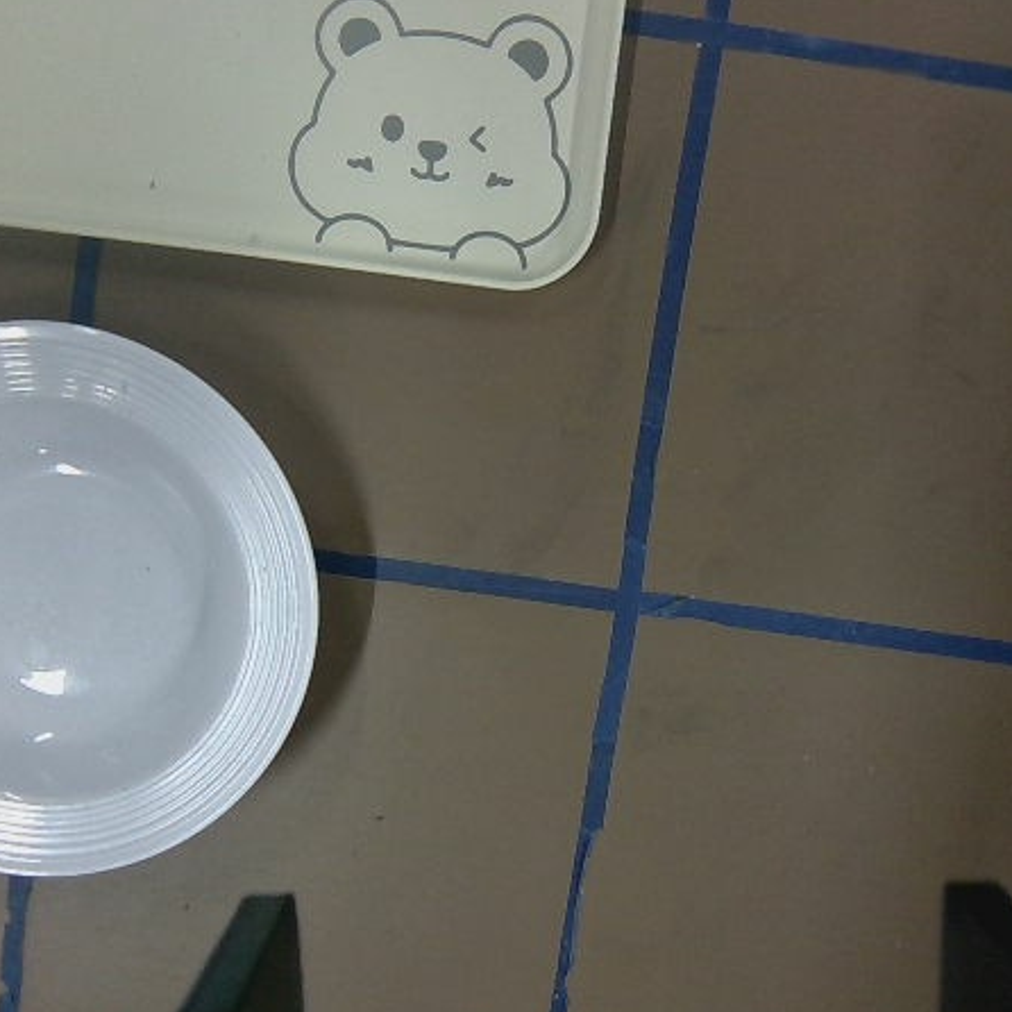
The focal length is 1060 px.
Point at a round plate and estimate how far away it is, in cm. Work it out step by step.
Location: (44, 595)
Endpoints: (62, 323), (62, 876)
Size in pixels = 876 - 323 = 553 px
Actual size ~ 22.5 cm
Distance = focal length * actual size / size in pixels = 1060 * 22.5 / 553 = 43.1 cm
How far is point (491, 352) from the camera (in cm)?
44.5
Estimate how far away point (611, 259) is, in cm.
44.3
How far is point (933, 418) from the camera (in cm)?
45.2
